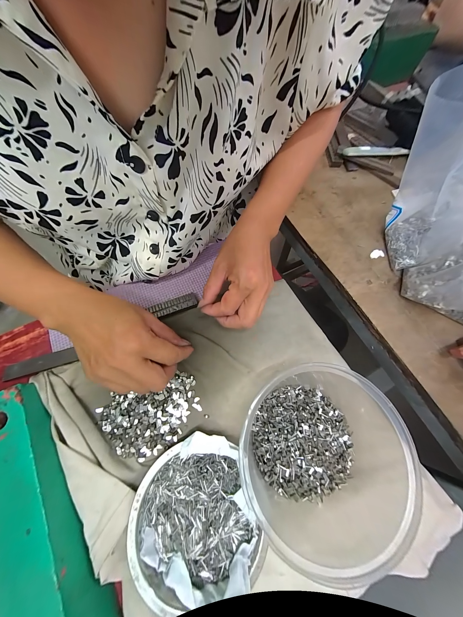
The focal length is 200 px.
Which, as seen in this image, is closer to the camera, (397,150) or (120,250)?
(120,250)

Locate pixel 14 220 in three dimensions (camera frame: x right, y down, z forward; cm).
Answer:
(-23.2, -9.3, 21.3)

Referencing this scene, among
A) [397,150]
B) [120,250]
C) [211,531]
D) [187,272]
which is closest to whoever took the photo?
[211,531]

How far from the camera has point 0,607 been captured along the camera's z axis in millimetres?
133

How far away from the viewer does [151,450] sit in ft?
0.679

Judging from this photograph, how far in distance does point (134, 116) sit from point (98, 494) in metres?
0.313

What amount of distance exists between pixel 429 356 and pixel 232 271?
0.250 meters

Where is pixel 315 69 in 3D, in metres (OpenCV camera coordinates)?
(0.068, -0.194, 0.162)

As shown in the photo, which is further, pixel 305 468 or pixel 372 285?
pixel 372 285

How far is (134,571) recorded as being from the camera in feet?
0.529

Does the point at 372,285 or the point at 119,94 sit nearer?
the point at 119,94

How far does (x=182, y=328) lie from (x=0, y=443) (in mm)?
181

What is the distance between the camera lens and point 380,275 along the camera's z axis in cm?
26.9

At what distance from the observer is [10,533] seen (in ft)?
0.487

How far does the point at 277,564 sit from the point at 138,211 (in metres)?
0.360

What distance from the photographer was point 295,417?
0.213 meters

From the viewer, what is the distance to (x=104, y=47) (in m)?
0.120

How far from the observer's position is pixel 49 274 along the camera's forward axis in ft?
0.645

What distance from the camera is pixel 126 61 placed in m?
0.126

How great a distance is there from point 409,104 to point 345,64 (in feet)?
0.995

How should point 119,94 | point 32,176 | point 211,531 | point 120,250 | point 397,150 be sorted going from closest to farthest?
point 119,94
point 32,176
point 211,531
point 120,250
point 397,150

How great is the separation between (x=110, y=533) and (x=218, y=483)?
9.6 cm

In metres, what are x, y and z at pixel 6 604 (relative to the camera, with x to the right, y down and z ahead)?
(-0.151, 0.199, 0.134)
